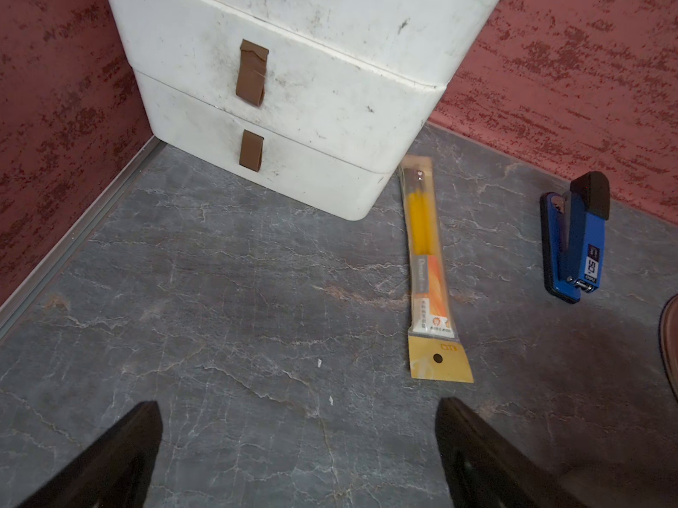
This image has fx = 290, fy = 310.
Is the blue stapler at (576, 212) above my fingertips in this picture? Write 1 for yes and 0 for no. 1
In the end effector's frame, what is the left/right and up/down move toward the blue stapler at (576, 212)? Right by 0.328 m, down by 0.028 m
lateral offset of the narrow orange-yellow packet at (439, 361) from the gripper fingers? Right by 0.126 m
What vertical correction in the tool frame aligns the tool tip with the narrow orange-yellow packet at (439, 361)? Down by 0.111 m
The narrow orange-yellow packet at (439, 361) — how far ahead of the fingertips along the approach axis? ~0.124 m
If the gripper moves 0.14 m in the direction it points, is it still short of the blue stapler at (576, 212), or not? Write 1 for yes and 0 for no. 1
